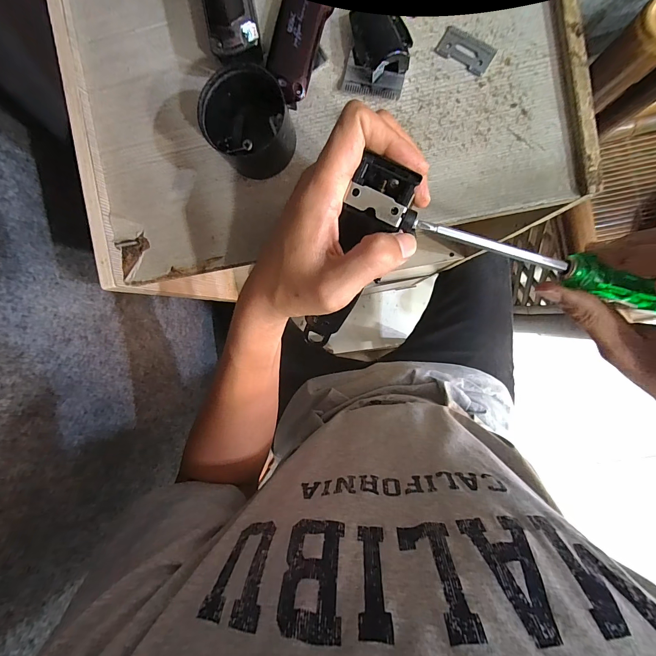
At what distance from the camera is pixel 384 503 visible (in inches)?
10.79

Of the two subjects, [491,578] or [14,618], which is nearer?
[491,578]

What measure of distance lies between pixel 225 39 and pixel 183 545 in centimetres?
38.5

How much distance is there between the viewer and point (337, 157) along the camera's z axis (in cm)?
18.0

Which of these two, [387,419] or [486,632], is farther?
[387,419]

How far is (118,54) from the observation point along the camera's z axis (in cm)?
27.9

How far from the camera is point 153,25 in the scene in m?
0.275

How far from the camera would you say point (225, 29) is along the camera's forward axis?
240 mm

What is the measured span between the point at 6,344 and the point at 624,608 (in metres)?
0.495

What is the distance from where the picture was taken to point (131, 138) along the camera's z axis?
0.931ft

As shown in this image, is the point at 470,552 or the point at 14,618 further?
the point at 14,618

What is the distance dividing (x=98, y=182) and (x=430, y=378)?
477 millimetres

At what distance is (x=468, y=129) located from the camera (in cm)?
25.5

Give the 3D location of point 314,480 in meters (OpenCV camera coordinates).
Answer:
(-0.013, 0.145, 0.317)

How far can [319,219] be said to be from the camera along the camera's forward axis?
7.45 inches

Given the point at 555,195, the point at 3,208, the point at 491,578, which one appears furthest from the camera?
the point at 3,208

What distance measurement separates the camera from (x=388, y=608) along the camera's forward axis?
0.614 ft

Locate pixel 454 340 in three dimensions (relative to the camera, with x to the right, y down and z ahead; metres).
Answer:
(0.221, 0.022, 0.583)

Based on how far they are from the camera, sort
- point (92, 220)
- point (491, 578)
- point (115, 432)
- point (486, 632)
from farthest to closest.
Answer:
1. point (115, 432)
2. point (92, 220)
3. point (491, 578)
4. point (486, 632)

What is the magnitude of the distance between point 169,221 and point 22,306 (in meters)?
0.181

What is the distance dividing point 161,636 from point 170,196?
30.9 centimetres

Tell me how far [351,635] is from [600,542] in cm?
45.0

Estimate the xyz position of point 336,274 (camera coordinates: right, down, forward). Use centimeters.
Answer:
(0.5, -3.0, 19.0)
